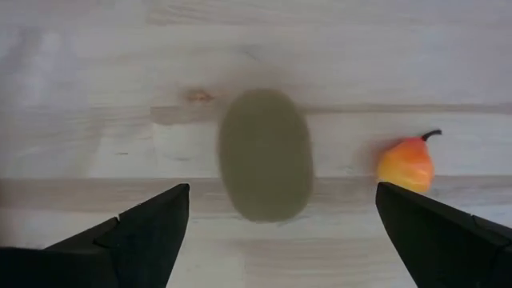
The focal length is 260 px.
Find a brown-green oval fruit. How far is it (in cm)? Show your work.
Location: (266, 156)
Opposite edges: (259, 89), (270, 222)
Apparent size = sqrt((270 - 259)**2 + (222 - 89)**2) = 133 px
True size ~ 9.0 cm
Distance = focal length * true size / apparent size = 260 * 9.0 / 133 = 17.6 cm
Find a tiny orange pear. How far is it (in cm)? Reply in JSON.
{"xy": [406, 163], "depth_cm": 14.6}
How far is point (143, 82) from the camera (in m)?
0.156
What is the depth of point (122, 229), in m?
0.067
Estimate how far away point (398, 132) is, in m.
0.163
